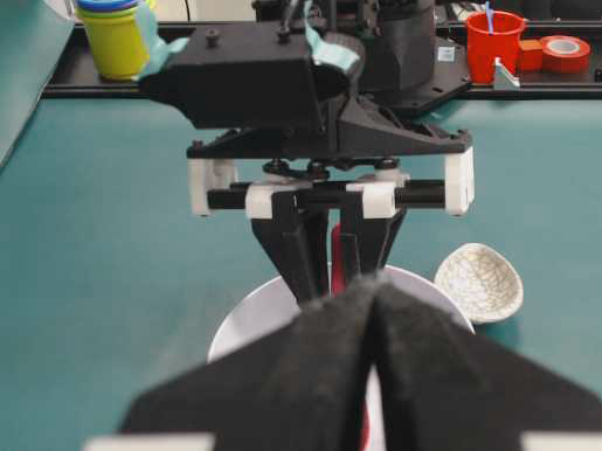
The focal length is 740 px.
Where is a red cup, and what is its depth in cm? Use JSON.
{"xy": [497, 43], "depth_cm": 82.3}
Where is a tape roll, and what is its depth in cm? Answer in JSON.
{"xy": [567, 51], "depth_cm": 86.7}
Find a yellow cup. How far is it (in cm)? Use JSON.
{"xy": [115, 34], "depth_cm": 81.3}
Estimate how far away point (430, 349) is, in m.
0.078
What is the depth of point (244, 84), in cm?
27.6
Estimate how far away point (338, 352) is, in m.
0.079
